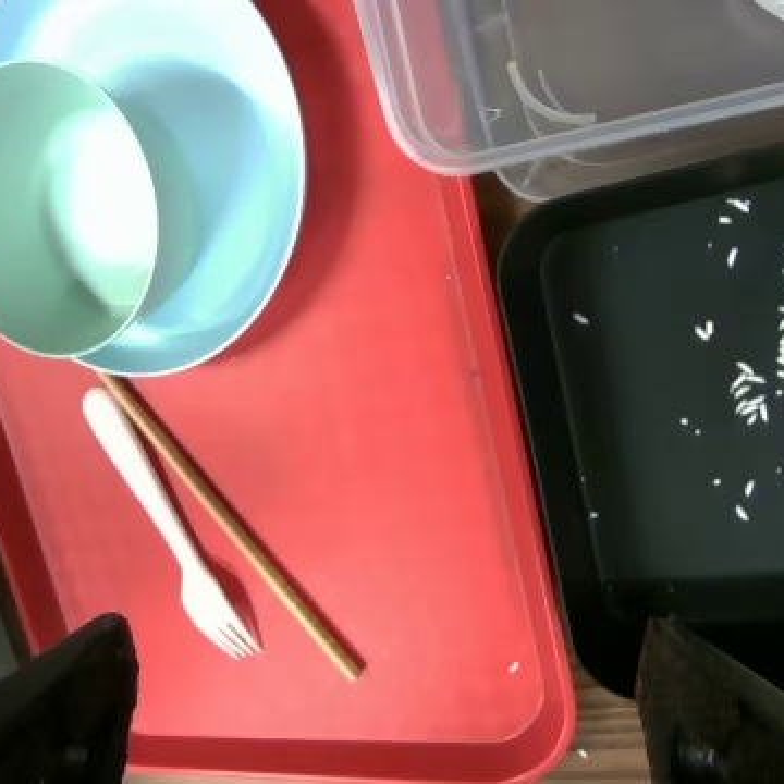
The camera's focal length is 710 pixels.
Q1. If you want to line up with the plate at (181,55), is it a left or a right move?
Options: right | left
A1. left

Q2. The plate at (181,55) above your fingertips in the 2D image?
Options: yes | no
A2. yes

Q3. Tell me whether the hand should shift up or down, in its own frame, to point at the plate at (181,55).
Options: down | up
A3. up

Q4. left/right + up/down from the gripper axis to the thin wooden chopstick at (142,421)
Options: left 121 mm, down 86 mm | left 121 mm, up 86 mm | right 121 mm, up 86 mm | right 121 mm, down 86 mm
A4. left 121 mm, down 86 mm

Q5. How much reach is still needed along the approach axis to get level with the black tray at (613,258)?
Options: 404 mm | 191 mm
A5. 191 mm

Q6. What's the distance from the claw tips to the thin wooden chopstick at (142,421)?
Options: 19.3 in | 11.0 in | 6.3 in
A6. 11.0 in

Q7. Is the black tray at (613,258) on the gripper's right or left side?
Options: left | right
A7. right

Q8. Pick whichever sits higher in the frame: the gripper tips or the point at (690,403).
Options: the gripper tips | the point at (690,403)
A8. the point at (690,403)

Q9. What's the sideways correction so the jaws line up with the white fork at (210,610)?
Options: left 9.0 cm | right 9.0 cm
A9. left 9.0 cm

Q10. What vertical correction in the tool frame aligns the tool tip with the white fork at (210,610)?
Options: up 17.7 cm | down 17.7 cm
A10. down 17.7 cm

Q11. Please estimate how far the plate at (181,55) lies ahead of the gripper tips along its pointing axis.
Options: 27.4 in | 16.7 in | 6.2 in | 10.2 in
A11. 10.2 in

